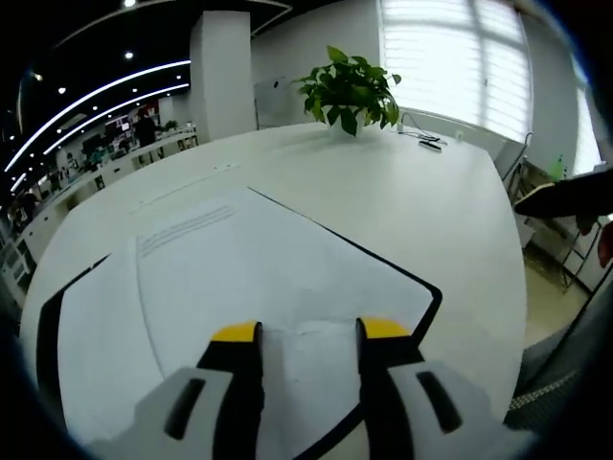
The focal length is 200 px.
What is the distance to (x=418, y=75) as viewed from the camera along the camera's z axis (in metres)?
1.431

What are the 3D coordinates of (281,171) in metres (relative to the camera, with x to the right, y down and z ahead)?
(-0.054, -0.117, 0.390)

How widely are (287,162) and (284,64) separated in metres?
3.210

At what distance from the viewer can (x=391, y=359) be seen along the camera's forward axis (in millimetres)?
60

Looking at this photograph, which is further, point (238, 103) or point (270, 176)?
point (238, 103)

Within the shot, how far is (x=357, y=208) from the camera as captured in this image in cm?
25.8

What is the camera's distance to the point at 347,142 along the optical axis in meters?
0.633

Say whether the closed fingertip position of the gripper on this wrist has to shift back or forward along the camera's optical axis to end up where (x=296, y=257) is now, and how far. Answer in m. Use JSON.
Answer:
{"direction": "forward", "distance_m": 0.056}

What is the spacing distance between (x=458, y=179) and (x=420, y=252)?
1.102 feet

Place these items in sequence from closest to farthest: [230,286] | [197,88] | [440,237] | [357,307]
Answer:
[357,307] < [230,286] < [440,237] < [197,88]

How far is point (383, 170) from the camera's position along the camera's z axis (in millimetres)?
390

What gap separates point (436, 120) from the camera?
1555mm

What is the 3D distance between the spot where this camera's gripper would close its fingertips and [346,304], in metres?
0.027

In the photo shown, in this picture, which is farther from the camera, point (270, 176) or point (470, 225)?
point (270, 176)

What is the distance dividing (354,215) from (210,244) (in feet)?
0.561

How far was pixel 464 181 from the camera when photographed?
0.362m

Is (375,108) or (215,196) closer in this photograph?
(215,196)

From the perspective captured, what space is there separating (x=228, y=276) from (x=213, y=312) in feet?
0.121

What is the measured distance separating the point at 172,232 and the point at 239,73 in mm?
2920

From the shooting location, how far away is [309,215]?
0.247 metres

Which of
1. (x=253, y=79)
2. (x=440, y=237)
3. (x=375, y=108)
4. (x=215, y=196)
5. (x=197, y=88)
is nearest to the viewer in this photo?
(x=440, y=237)

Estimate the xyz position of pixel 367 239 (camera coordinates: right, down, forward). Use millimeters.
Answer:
(62, 10, 205)

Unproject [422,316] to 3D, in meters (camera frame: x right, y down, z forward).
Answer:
(0.087, 0.066, 0.125)

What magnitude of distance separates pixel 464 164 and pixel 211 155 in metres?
0.852

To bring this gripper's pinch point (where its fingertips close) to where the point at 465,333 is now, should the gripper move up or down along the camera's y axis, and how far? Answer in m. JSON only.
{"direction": "down", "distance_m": 0.022}

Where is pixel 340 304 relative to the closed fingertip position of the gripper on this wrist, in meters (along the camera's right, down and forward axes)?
(0.018, -0.008, 0.014)

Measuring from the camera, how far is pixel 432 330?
11.4 centimetres
